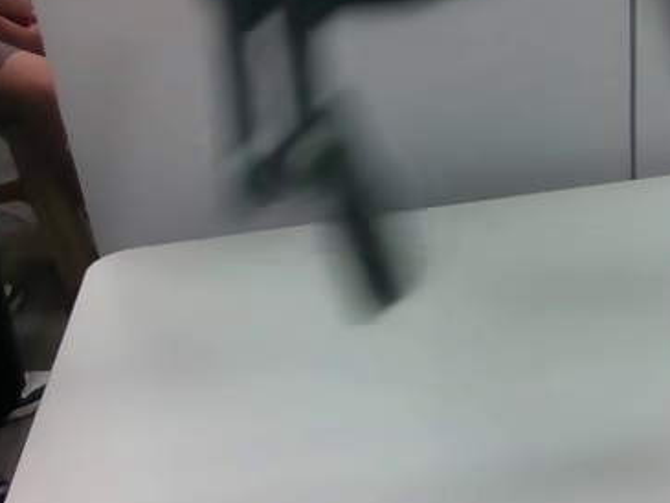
The distance from the camera to the spot at pixel (x=2, y=373) is 79.4 centimetres.
Measured in 3D, the distance from the spot at pixel (x=580, y=450) to the spot at pixel (x=285, y=285) is 24.4 centimetres.
The spot at pixel (x=439, y=105) has a depth from the camera of 76.6 centimetres.
Of the spot at pixel (x=197, y=138) and the spot at pixel (x=580, y=450), the camera is farther from the spot at pixel (x=197, y=138).
The spot at pixel (x=197, y=138) lies at a distance from the spot at pixel (x=151, y=188) of about 4.9 centimetres.
